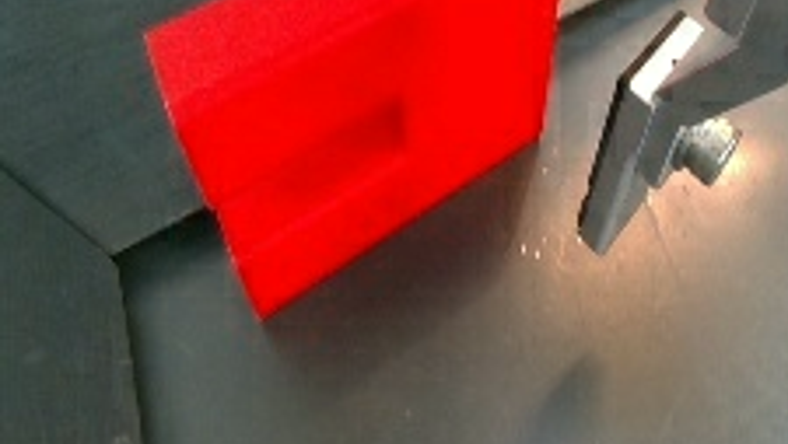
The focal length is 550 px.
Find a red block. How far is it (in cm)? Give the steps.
Pixel: (337, 96)
Endpoints: (198, 176), (554, 11)
Size in pixels = √((554 - 198)² + (176 - 11)²) = 392 px
Real size ≈ 9.8 cm
Distance from the camera = focal length · real size / size in pixels = 550 · 9.8 / 392 = 13.8 cm
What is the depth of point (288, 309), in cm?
15.7
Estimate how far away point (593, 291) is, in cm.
15.7
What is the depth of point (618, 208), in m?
0.12
